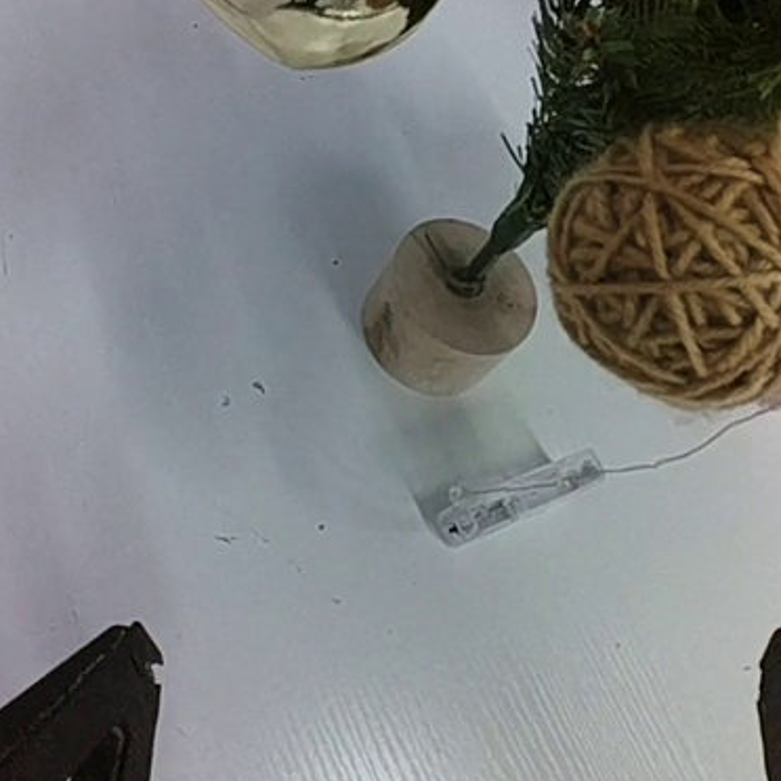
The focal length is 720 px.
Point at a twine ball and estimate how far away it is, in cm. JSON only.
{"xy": [700, 259], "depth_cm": 10.6}
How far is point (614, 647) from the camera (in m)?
0.326
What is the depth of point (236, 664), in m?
0.253
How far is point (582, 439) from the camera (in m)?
0.380
